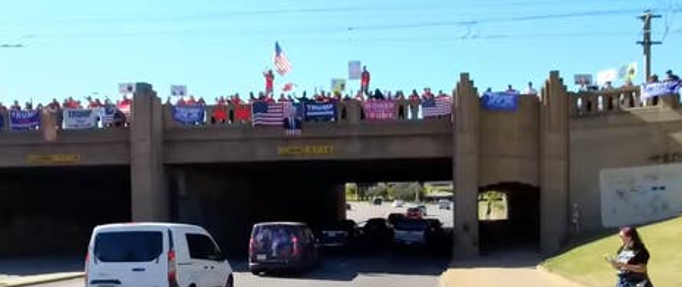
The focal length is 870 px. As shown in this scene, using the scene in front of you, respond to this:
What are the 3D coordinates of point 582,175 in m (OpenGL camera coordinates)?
(8.72, -1.17, -31.91)

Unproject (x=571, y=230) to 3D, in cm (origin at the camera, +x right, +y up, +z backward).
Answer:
(834, -315, -3202)

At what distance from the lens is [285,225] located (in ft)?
88.3

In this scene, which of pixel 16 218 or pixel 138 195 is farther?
pixel 16 218

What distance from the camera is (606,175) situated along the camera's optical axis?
31475mm

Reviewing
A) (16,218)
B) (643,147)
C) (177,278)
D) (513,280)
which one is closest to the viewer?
(177,278)

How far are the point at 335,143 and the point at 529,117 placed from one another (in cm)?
738

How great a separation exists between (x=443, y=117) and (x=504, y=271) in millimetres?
9150

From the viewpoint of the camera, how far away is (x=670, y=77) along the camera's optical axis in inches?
1191

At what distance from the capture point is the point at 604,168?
31479mm

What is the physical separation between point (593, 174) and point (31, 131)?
2202 cm

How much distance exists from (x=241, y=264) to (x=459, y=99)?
10231 millimetres

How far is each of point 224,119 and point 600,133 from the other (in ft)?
46.8

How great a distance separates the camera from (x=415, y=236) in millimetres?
39919

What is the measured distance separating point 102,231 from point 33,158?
881 inches

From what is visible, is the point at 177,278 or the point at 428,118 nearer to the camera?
the point at 177,278

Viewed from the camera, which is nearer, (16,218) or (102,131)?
(102,131)

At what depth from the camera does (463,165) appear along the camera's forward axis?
32.4 meters

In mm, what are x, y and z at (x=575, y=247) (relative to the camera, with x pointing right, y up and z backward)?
(7493, -3344, -28222)

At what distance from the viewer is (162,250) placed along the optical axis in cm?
1445

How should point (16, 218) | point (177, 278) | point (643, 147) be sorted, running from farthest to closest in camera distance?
point (16, 218), point (643, 147), point (177, 278)

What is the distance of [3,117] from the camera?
116 feet

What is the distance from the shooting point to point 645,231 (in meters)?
25.2
